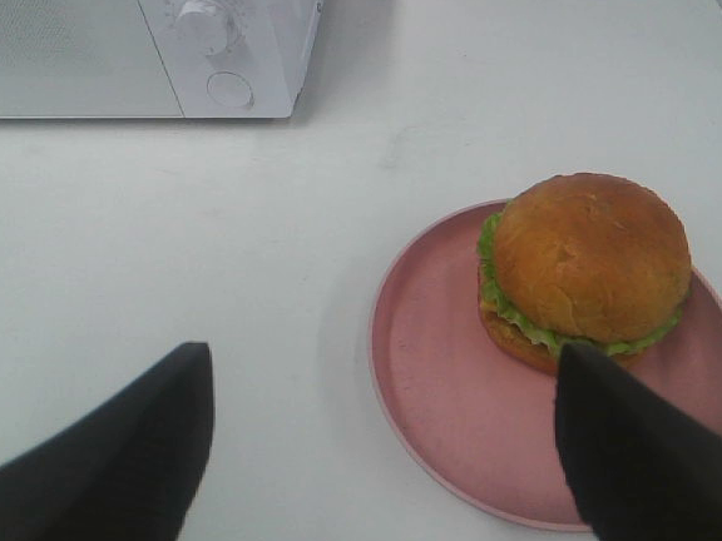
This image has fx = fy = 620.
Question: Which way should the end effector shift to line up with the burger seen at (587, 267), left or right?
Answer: right

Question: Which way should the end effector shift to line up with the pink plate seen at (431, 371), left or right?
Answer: right

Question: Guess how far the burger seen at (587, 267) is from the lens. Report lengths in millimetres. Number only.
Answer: 320

